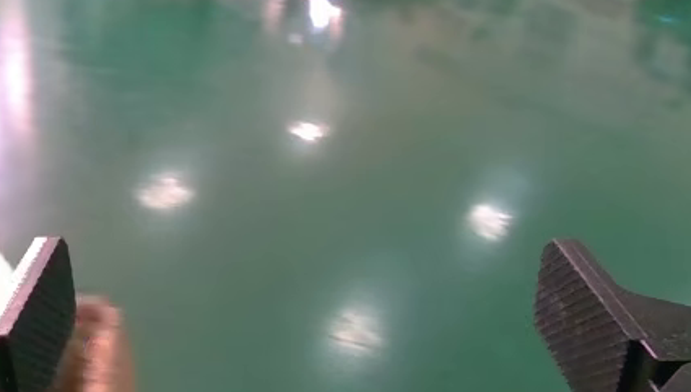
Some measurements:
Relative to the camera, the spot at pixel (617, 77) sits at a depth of 361.4cm.
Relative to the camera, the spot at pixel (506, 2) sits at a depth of 429.5cm.
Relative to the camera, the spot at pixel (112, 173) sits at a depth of 218.4cm.
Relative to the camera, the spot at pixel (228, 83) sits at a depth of 283.8cm.
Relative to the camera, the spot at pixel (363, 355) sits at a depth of 177.3cm.
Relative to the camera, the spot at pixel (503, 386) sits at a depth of 179.2cm.
